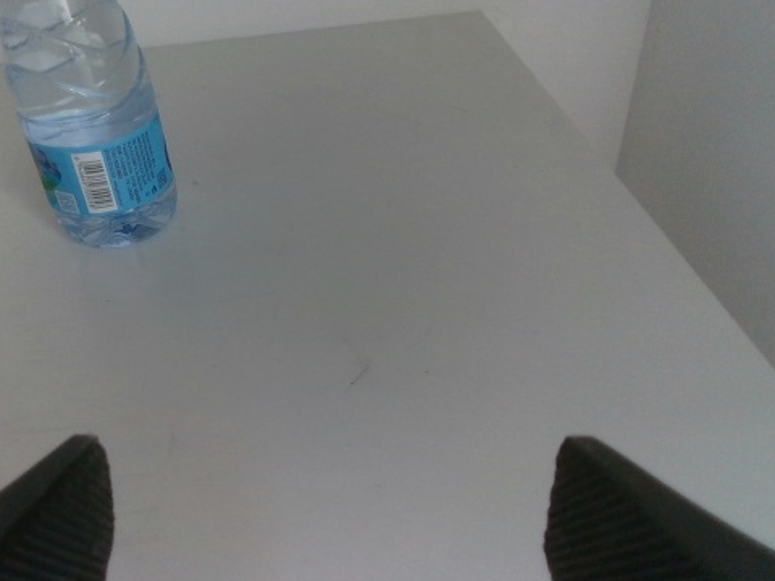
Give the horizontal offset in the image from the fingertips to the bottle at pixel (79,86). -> left: 4.1 in
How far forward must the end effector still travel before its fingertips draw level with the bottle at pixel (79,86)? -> roughly 9.5 in
